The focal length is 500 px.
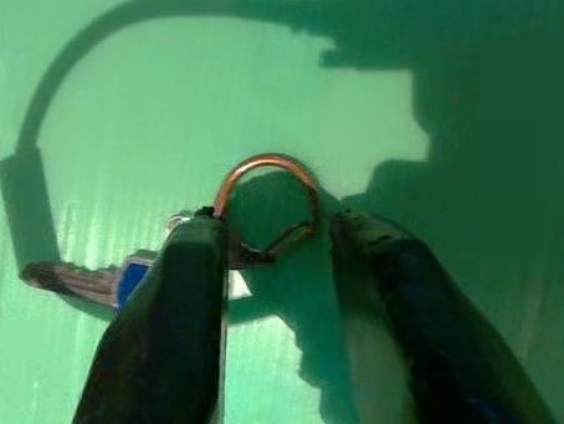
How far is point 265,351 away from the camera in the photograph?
121 mm

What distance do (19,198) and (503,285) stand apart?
12.1 centimetres

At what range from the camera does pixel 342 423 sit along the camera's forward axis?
0.398 feet

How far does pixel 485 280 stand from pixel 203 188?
67 mm

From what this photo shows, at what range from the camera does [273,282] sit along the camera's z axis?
0.389 ft

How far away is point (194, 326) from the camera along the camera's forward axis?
6.6 centimetres

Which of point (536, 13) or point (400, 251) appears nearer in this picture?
point (400, 251)

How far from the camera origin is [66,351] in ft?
0.436

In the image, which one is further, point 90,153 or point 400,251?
point 90,153

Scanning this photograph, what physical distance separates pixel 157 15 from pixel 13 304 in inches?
3.42

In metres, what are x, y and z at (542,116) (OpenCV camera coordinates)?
(0.055, -0.020, 0.108)

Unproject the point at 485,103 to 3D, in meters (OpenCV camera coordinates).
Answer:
(0.043, -0.023, 0.108)

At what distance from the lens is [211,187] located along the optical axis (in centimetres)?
11.8

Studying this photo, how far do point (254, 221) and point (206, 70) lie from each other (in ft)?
0.122

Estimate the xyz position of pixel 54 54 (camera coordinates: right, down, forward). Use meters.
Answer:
(-0.058, -0.040, 0.120)

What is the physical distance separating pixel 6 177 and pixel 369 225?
9.6cm

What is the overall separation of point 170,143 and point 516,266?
0.082 meters

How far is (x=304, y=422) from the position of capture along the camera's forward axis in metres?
0.122

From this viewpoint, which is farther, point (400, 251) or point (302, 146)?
point (302, 146)

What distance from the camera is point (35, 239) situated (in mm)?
129

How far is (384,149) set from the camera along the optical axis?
4.38 inches
